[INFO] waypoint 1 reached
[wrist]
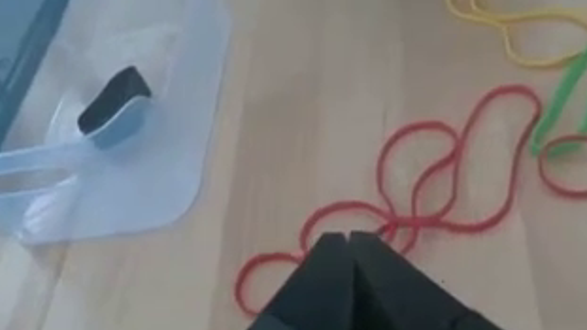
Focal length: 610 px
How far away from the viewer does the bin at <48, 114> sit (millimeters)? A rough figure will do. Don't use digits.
four hundred twenty-four millimetres
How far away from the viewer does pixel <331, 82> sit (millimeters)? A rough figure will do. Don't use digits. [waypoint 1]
three hundred fifty-three millimetres
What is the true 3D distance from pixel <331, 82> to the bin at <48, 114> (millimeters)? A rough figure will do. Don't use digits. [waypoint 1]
two hundred five millimetres
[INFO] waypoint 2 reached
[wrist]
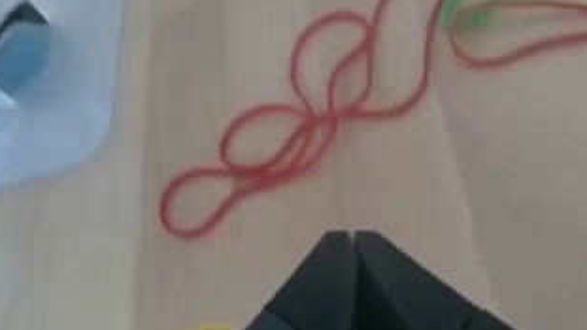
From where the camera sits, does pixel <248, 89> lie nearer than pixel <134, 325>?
nope
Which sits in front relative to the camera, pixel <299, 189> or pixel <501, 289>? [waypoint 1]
pixel <501, 289>
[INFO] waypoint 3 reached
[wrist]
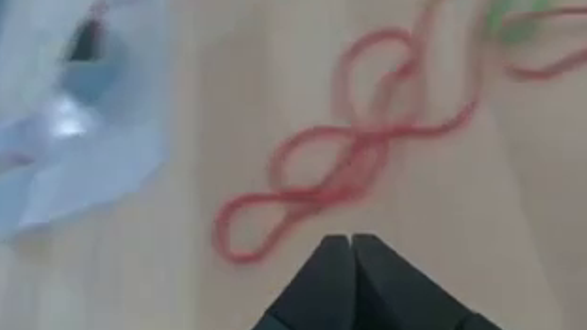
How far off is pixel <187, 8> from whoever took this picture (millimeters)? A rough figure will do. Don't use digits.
three hundred seventy-six millimetres
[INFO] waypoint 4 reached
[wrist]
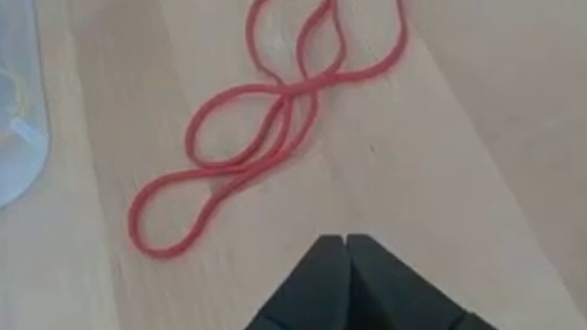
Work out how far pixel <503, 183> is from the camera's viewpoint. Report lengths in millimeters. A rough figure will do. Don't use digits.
one hundred ninety-two millimetres
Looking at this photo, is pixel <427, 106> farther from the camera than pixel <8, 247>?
nope
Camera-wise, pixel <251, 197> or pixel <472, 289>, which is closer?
pixel <472, 289>
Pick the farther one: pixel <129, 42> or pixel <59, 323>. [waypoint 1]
pixel <129, 42>
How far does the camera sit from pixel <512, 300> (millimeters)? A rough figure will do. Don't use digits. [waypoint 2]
two hundred four millimetres
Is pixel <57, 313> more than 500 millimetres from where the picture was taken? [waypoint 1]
nope
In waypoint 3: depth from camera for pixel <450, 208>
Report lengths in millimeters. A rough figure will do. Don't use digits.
two hundred thirty-seven millimetres
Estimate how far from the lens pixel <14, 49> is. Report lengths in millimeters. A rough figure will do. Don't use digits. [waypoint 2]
two hundred fifty-six millimetres
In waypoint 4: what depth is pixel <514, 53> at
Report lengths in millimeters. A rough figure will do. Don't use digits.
two hundred eleven millimetres
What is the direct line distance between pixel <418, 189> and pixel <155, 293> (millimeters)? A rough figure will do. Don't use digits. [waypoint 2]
one hundred fifteen millimetres
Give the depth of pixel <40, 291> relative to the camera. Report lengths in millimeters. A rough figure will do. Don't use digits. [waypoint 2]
two hundred seventy-five millimetres
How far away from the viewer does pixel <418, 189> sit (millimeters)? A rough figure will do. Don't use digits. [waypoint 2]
two hundred thirty-six millimetres
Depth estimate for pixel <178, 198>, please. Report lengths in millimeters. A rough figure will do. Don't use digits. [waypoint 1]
three hundred twenty-seven millimetres
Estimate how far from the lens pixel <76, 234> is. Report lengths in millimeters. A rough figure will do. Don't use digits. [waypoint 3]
three hundred nineteen millimetres
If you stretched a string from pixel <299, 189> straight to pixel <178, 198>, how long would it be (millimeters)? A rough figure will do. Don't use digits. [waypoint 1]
sixty-seven millimetres
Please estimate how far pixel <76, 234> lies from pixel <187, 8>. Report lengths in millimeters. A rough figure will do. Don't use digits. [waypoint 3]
one hundred fifty-two millimetres
